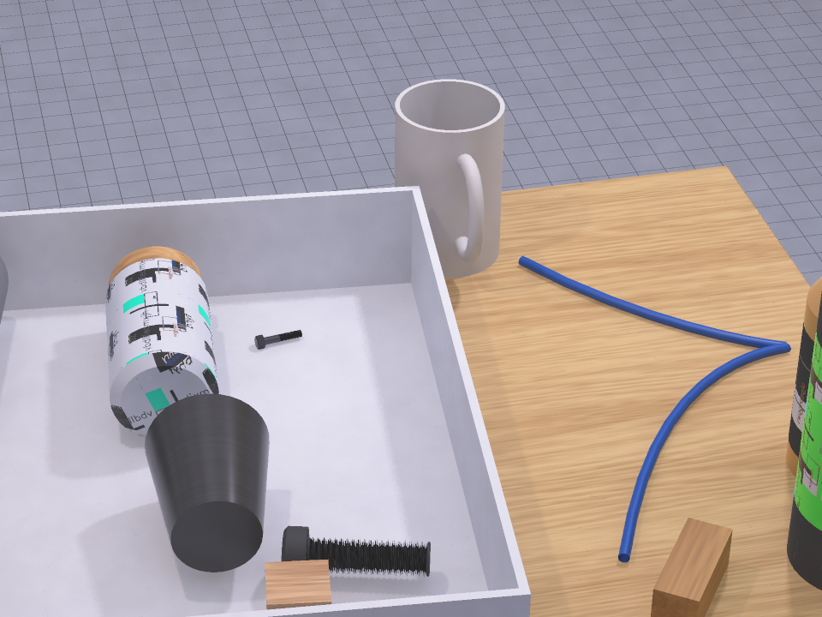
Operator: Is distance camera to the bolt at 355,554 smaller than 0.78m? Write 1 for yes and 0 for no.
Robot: 0
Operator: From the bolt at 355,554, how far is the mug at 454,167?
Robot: roughly 0.32m
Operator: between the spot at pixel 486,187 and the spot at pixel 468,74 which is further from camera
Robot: the spot at pixel 468,74
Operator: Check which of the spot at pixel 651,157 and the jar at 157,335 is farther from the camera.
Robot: the spot at pixel 651,157
